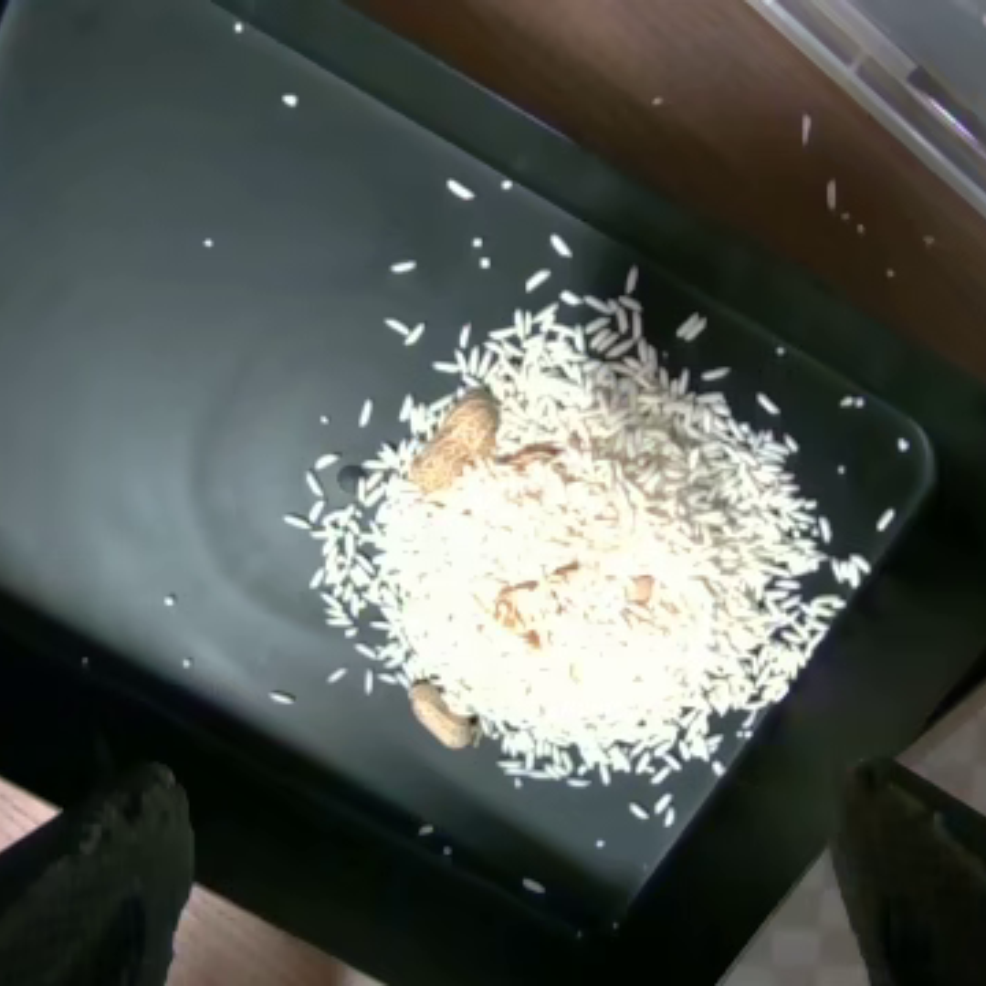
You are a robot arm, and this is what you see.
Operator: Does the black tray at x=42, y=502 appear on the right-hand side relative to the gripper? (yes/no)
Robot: No.
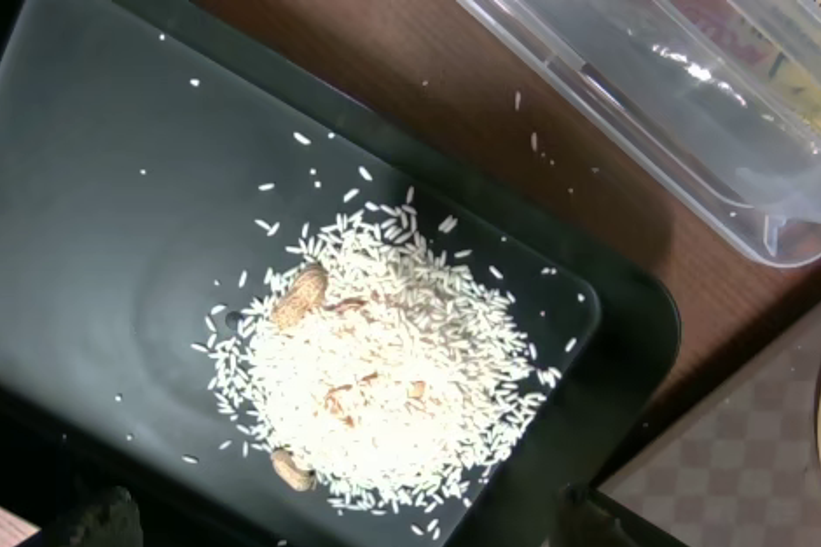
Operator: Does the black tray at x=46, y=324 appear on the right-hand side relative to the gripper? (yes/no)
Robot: No.
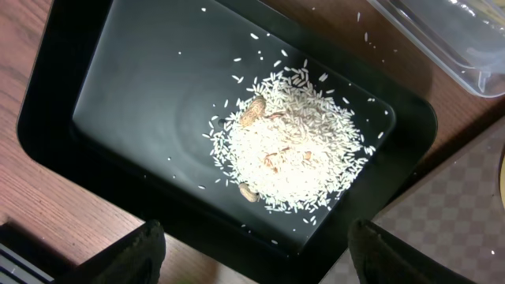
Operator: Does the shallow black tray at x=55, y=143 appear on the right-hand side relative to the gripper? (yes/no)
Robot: No.
